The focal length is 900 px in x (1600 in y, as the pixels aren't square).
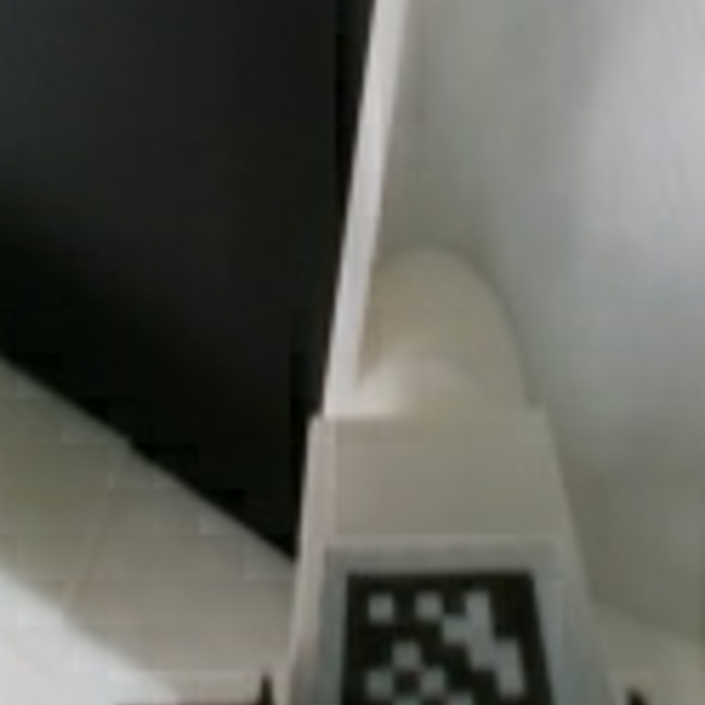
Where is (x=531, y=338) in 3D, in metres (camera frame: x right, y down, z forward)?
(0.026, -0.001, 0.132)

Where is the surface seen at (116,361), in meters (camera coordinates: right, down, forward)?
(-0.041, 0.001, 0.157)

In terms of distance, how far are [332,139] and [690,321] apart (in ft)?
0.187

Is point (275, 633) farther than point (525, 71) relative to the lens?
Yes

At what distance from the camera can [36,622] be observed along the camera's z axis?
13.2cm

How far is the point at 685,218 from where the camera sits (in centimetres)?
12.7

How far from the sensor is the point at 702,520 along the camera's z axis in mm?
136

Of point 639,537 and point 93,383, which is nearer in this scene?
point 639,537

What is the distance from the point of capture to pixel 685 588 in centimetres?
13.9

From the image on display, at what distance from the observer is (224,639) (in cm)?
14.2

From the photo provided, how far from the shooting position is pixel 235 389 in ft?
0.511

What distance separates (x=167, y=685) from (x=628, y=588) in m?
0.071

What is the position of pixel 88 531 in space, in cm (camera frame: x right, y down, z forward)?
(-4.1, 1.6, 14.3)

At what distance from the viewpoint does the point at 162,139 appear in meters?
0.147

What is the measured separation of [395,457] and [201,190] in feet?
0.210

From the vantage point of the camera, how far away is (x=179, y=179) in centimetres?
14.8

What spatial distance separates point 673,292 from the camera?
12.8cm

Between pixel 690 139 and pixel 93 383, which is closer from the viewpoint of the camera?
pixel 690 139

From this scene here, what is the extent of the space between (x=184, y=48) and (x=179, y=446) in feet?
0.132

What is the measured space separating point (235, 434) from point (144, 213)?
0.087ft
